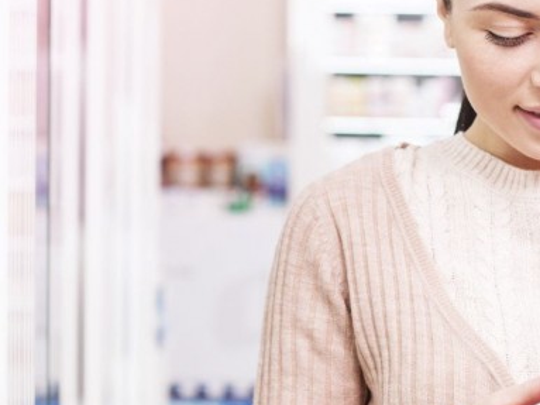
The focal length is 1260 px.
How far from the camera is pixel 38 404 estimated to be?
5.80 ft

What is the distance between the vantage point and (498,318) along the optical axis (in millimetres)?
1121

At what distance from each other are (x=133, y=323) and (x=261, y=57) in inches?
99.1

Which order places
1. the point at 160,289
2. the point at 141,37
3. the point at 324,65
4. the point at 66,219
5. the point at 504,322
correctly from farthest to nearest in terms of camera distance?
the point at 324,65 > the point at 160,289 > the point at 141,37 > the point at 66,219 > the point at 504,322

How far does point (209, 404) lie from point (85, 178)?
226cm

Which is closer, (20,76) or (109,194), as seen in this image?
(20,76)

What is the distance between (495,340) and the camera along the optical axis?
111cm

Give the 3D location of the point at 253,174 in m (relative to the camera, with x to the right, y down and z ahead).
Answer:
(-0.07, -0.11, 4.96)

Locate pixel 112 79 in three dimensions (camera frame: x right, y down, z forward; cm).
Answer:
(-37, -29, 299)

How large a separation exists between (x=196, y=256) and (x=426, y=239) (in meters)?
3.50

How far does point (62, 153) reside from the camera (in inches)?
82.3

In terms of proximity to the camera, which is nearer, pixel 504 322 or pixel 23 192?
pixel 504 322

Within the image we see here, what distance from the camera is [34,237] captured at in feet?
5.42

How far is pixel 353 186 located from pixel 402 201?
0.05m

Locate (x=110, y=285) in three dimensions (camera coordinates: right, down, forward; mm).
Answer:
(-369, 193, 2916)

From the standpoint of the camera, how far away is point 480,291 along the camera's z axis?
1.13 meters

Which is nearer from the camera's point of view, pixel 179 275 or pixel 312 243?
pixel 312 243

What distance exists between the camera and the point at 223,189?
16.2ft

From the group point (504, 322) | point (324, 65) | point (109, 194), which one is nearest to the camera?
point (504, 322)

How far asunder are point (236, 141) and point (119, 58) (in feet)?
8.51

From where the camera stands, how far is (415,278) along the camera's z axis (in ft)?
3.72

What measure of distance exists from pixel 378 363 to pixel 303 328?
7 centimetres

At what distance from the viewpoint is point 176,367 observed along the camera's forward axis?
4602mm
